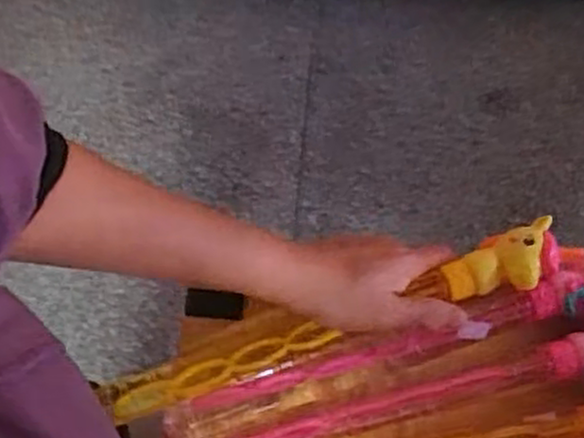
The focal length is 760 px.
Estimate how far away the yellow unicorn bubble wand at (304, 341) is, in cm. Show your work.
Endpoints: (104, 403), (548, 247)
Physical size ≈ 32.4 cm
Size in pixels = √((548 − 104)² + (403 − 247)²) = 471 px
Distance = focal length × physical size ÷ size in pixels = 760 × 32.4 ÷ 471 = 52.3 cm
